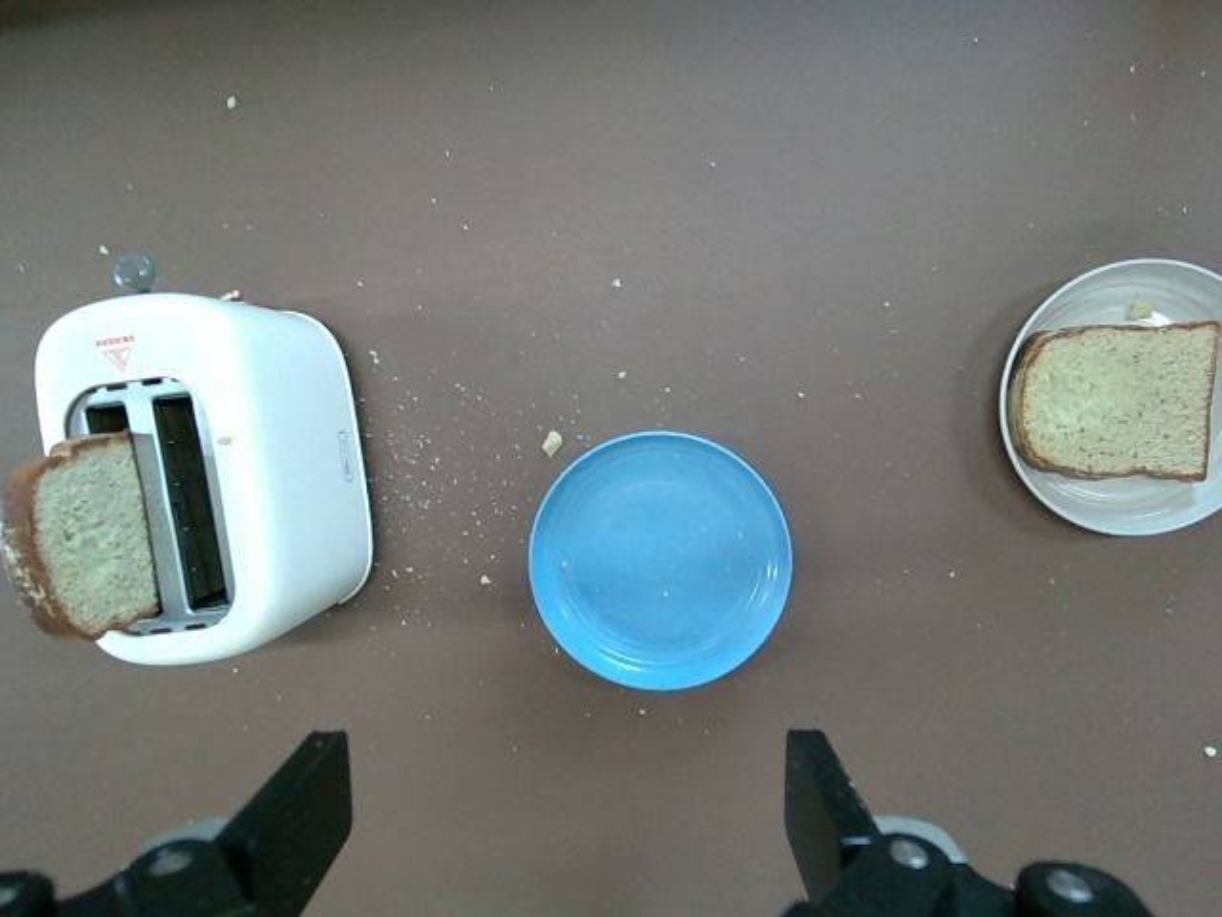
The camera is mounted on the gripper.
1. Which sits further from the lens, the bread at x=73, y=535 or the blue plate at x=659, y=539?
That's the blue plate.
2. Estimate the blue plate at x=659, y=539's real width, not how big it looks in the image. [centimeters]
Just about 19.7 centimeters.
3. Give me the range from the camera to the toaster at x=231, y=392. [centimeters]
Close to 42.4 centimeters.
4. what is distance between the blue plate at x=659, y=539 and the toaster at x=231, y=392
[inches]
I'd say 12.2 inches.
